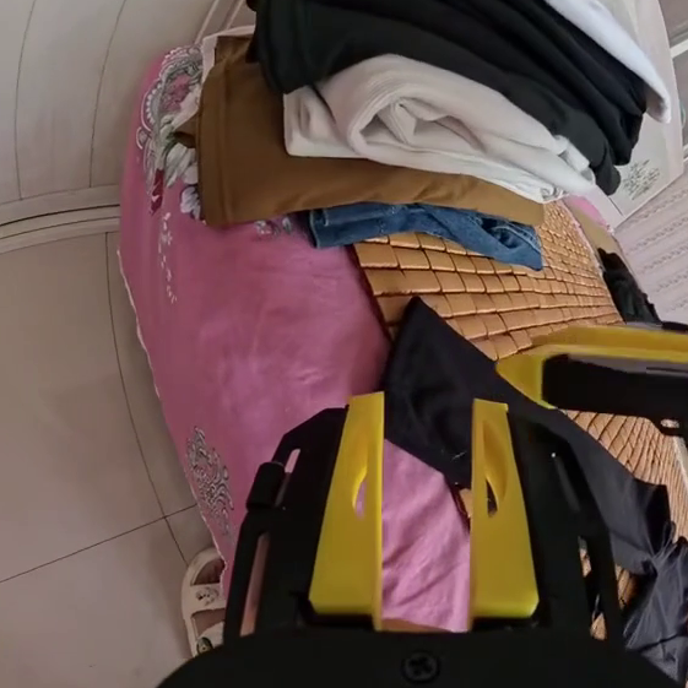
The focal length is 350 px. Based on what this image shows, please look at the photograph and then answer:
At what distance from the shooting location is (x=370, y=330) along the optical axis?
31.7 centimetres

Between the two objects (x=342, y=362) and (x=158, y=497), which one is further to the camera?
(x=158, y=497)

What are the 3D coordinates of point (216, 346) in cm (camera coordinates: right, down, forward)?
(-11.4, 0.0, 30.3)

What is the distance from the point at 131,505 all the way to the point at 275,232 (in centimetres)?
77.0

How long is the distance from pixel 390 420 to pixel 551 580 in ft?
0.73

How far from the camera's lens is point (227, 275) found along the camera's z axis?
310 mm

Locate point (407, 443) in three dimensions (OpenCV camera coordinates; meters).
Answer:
(0.051, 0.081, 0.271)

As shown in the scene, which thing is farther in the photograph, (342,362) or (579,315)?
(579,315)

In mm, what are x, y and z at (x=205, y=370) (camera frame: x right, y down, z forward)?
(-129, 22, 312)

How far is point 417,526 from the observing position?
24.6cm

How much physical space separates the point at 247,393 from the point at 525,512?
24.6cm

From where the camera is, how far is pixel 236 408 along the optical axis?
281mm

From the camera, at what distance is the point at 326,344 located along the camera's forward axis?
0.29m

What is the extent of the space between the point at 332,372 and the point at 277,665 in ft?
0.81

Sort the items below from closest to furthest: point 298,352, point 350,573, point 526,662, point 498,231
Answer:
point 526,662, point 350,573, point 298,352, point 498,231

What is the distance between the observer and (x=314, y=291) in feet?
1.02

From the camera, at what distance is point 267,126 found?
0.925 ft

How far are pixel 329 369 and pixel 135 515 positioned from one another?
75.9 centimetres

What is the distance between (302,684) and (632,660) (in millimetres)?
56

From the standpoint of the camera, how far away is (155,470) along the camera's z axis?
78.1 cm

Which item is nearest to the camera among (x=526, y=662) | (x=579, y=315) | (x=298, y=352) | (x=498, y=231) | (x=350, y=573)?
(x=526, y=662)

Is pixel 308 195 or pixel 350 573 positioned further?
pixel 308 195

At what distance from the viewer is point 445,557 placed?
0.24 metres
